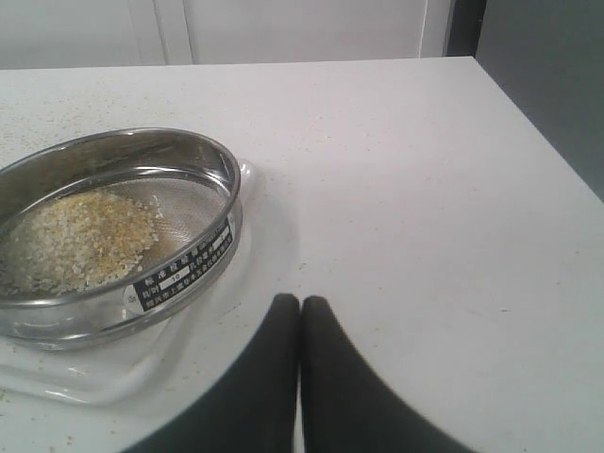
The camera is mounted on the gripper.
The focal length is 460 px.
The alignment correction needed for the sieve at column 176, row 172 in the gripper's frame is 4in to the left and 2in down.
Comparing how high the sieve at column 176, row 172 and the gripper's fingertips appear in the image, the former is higher.
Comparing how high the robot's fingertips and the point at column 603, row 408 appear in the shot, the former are higher.
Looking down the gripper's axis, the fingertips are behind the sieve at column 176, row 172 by 12in.
